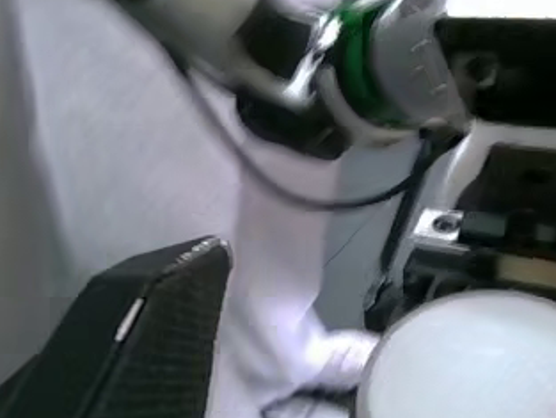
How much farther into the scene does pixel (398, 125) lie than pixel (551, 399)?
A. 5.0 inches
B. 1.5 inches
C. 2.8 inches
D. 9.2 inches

D

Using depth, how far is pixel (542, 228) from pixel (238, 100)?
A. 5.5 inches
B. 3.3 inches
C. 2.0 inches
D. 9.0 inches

D

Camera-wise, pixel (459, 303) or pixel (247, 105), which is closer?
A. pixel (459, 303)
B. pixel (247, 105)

A

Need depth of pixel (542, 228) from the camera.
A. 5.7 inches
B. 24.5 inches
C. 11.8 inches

A

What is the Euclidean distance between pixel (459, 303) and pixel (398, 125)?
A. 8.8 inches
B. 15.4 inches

A

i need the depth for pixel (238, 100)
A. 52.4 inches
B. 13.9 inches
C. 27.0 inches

B

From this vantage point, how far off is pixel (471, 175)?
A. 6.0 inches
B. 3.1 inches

A

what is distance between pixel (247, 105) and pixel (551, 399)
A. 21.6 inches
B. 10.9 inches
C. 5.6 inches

B

